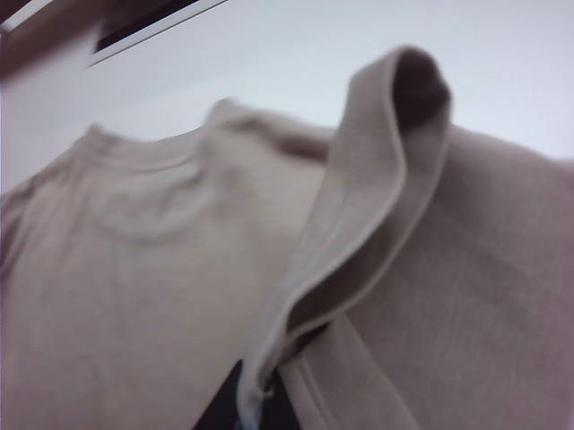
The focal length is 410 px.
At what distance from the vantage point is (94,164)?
0.358 meters

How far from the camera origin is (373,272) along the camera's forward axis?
0.584 feet

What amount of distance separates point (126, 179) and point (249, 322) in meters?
0.179

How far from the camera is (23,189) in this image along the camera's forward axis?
0.436m

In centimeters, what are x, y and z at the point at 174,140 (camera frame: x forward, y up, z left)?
(30.9, 5.6, 8.9)

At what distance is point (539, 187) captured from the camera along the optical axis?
0.501 ft

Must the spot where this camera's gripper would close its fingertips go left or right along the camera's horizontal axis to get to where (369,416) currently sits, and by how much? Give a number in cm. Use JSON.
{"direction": "right", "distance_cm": 4.0}

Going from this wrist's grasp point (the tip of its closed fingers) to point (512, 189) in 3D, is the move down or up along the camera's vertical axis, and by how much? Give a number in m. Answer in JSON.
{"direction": "up", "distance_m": 0.046}

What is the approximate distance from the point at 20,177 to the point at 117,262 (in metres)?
0.253

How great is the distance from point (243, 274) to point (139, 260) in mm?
101

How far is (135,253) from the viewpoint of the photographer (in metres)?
0.298

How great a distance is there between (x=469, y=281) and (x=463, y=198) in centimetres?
3.3

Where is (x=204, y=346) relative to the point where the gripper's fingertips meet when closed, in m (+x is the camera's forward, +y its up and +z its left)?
(0.141, -0.040, 0.042)

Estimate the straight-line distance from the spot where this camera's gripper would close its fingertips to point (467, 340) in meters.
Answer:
0.092

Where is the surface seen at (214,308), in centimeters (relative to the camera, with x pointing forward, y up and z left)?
(24.0, -5.6, 4.6)

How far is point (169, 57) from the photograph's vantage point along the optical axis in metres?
0.351

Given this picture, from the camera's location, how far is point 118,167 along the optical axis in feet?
1.124

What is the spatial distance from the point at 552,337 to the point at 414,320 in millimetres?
46

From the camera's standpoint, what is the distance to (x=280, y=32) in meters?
0.274

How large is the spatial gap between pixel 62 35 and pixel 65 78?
3.53 inches

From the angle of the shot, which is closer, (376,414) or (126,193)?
(376,414)

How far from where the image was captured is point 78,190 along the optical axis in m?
0.372

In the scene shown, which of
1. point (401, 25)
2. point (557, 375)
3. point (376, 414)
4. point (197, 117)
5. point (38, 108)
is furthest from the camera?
point (38, 108)

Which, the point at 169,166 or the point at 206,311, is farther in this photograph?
the point at 169,166

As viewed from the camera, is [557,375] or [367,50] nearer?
[557,375]

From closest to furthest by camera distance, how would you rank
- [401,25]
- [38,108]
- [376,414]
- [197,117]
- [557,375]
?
1. [557,375]
2. [376,414]
3. [401,25]
4. [197,117]
5. [38,108]

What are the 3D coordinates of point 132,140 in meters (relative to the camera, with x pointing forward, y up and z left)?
(0.344, 0.062, 0.134)
